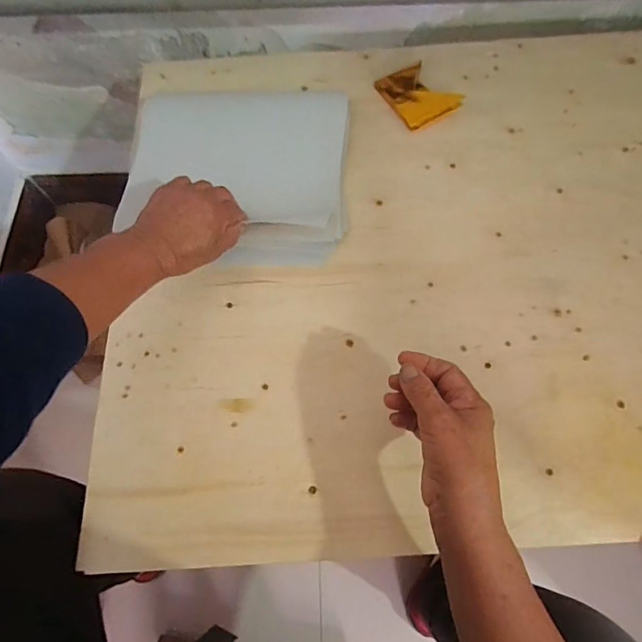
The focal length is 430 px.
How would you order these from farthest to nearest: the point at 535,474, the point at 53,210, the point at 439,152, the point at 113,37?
1. the point at 53,210
2. the point at 113,37
3. the point at 439,152
4. the point at 535,474

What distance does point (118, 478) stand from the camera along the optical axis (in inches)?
15.60

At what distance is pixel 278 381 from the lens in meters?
0.431

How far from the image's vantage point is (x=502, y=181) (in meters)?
0.511

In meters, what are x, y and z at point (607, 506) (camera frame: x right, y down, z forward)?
(0.256, 0.166, 0.381)

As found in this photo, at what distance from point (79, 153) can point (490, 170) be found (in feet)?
2.666

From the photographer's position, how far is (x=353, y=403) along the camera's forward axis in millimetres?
419

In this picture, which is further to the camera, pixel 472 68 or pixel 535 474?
pixel 472 68

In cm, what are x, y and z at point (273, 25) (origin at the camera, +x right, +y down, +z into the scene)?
(-7.1, -44.1, 63.5)

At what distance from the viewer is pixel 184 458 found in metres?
0.405

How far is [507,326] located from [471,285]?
5.9cm

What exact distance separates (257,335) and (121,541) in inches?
8.76

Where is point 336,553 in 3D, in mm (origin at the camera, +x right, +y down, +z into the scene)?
(13, 203, 372)

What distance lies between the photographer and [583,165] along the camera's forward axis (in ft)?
1.721

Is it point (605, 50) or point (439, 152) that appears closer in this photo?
point (439, 152)

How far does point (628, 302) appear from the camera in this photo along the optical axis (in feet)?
1.483

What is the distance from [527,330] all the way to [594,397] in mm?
87

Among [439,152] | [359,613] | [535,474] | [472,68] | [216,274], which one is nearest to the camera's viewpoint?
[535,474]

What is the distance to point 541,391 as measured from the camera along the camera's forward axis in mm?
419

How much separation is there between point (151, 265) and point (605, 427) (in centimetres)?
44.9

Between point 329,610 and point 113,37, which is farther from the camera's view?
point 329,610

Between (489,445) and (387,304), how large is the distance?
19.5 centimetres

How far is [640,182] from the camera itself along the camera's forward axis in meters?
0.517
